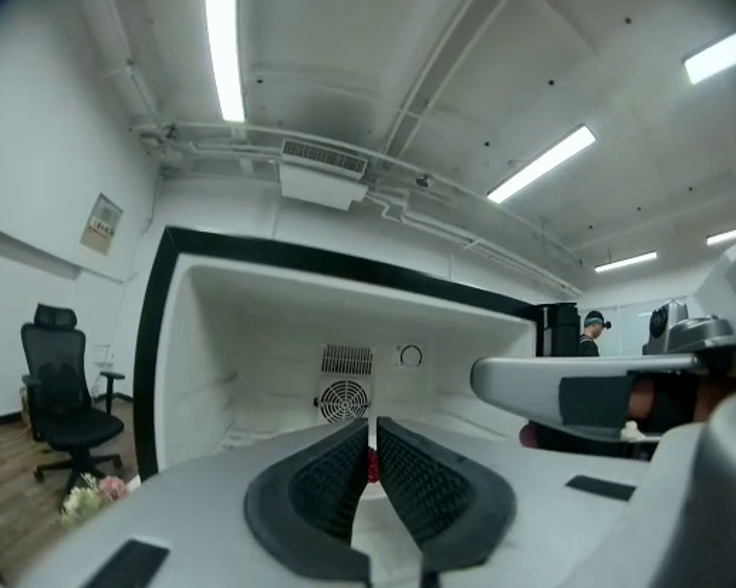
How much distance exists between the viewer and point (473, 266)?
10.848 feet

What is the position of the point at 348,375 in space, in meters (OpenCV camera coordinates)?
(-0.032, 0.136, 0.341)

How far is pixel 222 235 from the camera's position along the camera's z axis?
14.5 centimetres

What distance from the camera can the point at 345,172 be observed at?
7.111 ft

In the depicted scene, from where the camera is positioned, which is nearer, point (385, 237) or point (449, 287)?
point (449, 287)

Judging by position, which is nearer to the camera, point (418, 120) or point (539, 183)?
point (418, 120)

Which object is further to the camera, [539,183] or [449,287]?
[539,183]

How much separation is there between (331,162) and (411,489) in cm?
252.2

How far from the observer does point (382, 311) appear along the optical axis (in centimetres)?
21.8

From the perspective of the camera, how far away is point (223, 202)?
7.876 ft

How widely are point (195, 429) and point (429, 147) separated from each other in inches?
120.82

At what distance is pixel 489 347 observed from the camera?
10.81 inches

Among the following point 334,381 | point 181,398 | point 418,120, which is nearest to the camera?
point 181,398

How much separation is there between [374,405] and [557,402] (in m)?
0.327

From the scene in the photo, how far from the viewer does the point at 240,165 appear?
7.772ft

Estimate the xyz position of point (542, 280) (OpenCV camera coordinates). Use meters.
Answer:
(3.577, -0.353, 3.721)

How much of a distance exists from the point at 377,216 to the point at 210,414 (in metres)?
3.060

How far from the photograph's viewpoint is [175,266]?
5.10 inches

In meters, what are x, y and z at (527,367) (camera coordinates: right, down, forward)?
(0.070, 0.030, 0.077)

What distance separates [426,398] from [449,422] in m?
0.068

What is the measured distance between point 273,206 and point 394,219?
1567 mm

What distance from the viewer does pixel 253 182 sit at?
2549 mm

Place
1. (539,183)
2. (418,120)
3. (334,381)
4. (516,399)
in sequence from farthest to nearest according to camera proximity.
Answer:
(539,183) > (418,120) > (334,381) > (516,399)
